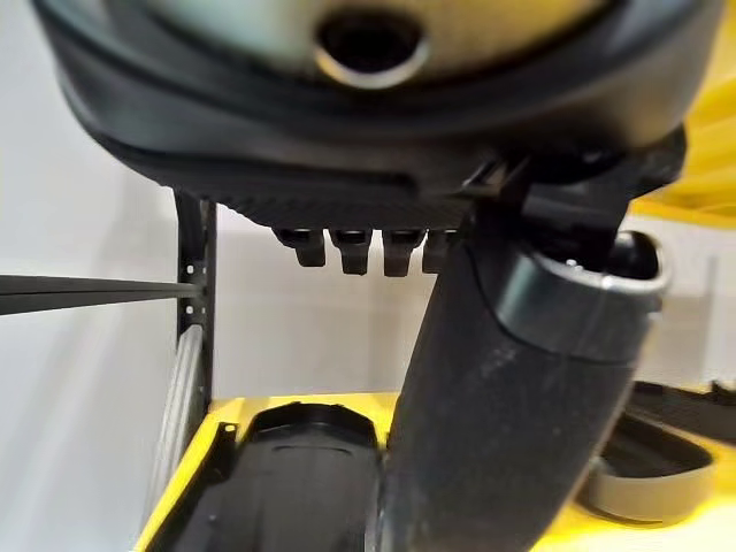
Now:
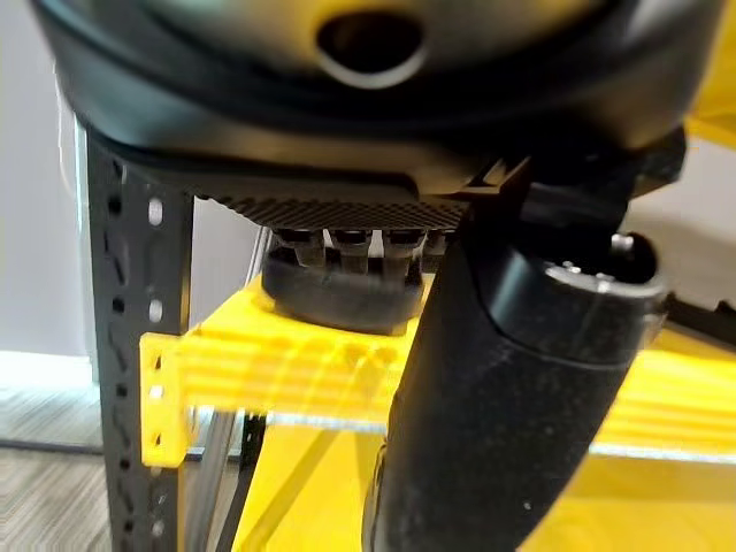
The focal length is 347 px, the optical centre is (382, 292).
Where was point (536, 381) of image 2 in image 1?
on the gripper
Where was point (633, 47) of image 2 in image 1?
on the gripper
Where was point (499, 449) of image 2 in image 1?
on the gripper
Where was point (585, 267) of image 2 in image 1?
on the gripper
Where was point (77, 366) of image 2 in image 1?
out of view
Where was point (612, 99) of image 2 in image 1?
on the gripper
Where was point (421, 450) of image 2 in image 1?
on the gripper
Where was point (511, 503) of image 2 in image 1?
on the gripper
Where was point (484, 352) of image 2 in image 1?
on the gripper
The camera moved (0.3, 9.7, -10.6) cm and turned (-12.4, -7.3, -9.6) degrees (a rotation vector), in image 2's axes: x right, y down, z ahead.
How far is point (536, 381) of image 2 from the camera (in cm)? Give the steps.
Match in image 1: it moves with the camera, so can't triangulate
Estimated depth ~ 6.4 cm
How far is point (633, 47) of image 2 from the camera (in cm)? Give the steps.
Match in image 1: it moves with the camera, so can't triangulate
Estimated depth ~ 4.3 cm
